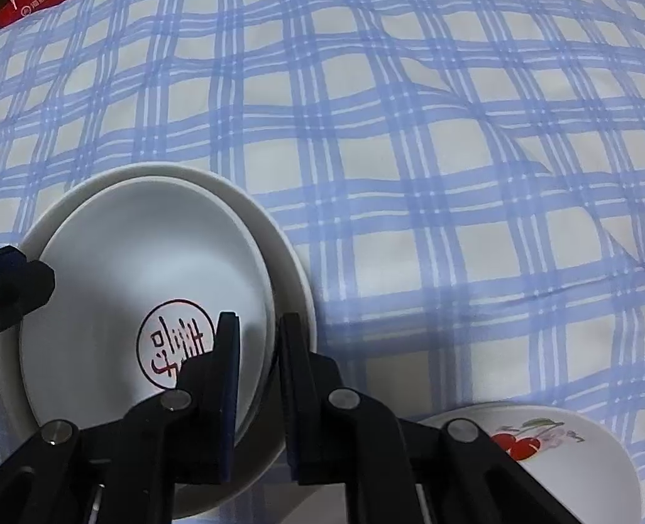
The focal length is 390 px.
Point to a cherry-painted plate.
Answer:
[567,462]

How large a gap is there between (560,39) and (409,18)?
0.125 m

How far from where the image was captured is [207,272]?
148 mm

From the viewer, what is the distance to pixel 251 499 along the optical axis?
0.154m

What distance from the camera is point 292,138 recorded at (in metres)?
0.200

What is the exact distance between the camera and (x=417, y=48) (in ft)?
0.742

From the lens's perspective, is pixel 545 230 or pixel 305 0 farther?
pixel 305 0

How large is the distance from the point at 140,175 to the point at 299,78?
126 millimetres

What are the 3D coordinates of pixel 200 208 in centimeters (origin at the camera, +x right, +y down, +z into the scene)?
(-4.4, -1.9, 13.5)

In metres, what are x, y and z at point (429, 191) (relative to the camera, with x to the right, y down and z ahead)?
(0.054, -0.034, 0.187)

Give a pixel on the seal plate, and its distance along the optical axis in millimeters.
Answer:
[146, 274], 152 millimeters

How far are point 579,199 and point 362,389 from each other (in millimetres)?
152

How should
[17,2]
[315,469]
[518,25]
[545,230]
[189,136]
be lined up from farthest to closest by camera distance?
[17,2]
[518,25]
[189,136]
[545,230]
[315,469]

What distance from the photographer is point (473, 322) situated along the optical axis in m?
0.168

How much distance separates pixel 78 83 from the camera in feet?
0.764

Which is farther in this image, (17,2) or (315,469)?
(17,2)

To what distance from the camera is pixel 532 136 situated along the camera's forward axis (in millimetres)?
200

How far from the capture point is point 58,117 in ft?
0.740

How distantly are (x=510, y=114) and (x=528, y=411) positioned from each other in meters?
0.169
